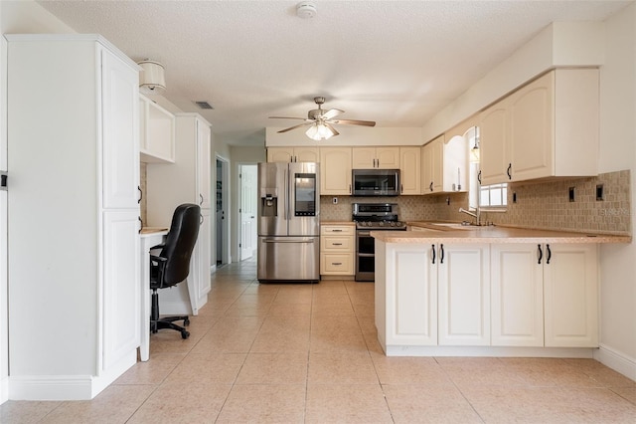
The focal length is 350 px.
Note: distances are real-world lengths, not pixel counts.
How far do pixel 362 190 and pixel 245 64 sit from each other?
9.59ft

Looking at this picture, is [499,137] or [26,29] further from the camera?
[499,137]

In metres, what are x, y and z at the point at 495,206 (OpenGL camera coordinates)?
(1.97, 0.06, -3.85)

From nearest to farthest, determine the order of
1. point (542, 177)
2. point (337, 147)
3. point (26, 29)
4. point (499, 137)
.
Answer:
point (26, 29), point (542, 177), point (499, 137), point (337, 147)

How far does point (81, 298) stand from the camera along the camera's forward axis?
1.94m

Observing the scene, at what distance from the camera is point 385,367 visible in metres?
2.29

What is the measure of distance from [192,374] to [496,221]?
329cm

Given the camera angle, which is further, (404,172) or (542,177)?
(404,172)

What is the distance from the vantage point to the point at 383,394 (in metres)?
1.95

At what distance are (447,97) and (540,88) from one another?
57.8 inches

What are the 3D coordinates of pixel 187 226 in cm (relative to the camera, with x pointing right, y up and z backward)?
(-104, -11, -274)

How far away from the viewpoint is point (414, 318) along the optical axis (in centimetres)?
243

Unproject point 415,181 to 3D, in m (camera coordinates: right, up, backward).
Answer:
(1.55, 0.48, -5.49)

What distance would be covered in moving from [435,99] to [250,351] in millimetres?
3340

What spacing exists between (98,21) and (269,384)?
2.67 m

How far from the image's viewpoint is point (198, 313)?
3.50 metres

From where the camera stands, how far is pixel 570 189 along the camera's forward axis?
8.71 ft

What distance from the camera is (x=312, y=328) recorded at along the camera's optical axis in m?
3.05

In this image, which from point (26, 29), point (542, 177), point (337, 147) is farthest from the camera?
point (337, 147)

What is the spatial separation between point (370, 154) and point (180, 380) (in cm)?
423

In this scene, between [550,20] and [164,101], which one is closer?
[550,20]

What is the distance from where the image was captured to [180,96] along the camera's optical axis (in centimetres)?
393

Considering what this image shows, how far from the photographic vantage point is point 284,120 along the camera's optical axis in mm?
5043
